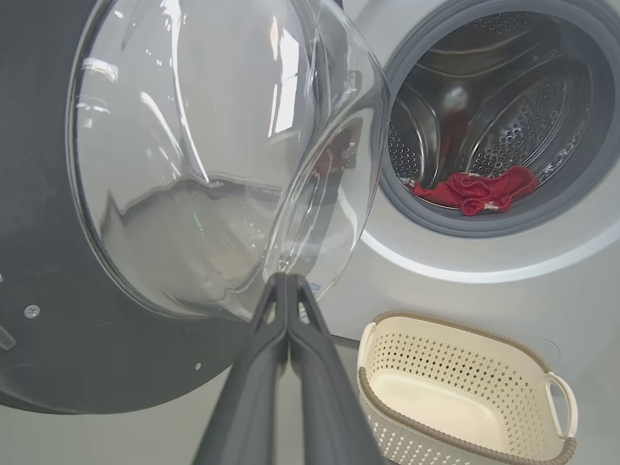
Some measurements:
How far would I have to move to get from the point at [443, 410] to the point at [81, 269] in a straight line, in cm? Digits only. 60.4
Work out which of the point at [604, 58] and the point at [81, 269] is closer to the camera. point at [81, 269]
From this vantage point, how far off is the point at [443, 410], in cm? Digits only. 56.4
